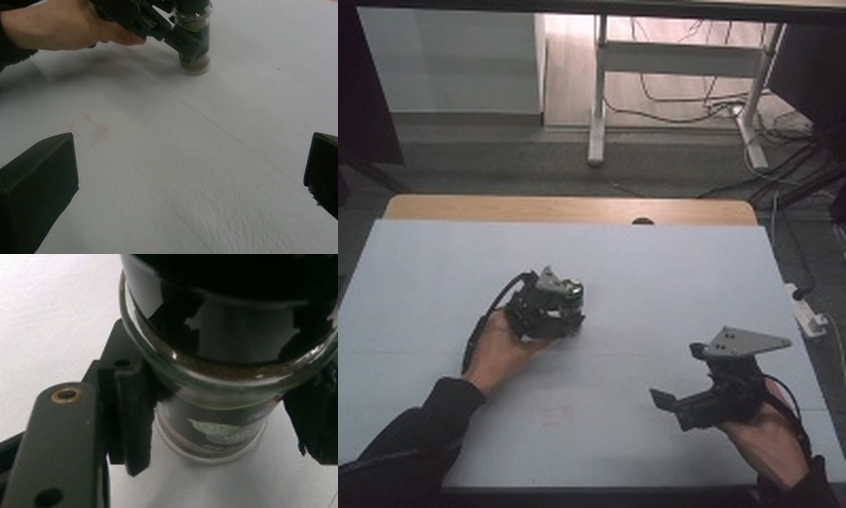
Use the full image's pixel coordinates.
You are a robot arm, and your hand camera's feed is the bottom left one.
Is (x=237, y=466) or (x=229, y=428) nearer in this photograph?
(x=229, y=428)

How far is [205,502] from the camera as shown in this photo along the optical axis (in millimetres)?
122

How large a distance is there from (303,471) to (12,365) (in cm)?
12.2

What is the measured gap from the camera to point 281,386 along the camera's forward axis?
5.6 cm

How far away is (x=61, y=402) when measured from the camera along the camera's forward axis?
0.060m

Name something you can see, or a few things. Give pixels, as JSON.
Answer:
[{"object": "small glass jar", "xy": [219, 370]}]

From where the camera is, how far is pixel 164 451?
0.129 metres

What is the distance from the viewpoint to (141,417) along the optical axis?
0.225 ft

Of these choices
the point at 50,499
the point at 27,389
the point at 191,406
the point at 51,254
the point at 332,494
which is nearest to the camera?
the point at 50,499

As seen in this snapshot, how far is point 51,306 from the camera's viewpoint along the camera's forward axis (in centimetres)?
15.8

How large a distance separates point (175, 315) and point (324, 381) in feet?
0.113

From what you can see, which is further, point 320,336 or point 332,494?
point 332,494

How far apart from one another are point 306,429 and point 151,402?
1.31 inches

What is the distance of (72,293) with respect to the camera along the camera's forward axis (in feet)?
0.525

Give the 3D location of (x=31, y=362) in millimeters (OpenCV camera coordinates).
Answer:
(-56, -8, 148)

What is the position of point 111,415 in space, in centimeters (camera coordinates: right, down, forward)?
(-1.1, 0.7, 7.0)

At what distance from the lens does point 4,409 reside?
14.0 centimetres

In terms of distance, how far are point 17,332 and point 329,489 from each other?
0.459 feet
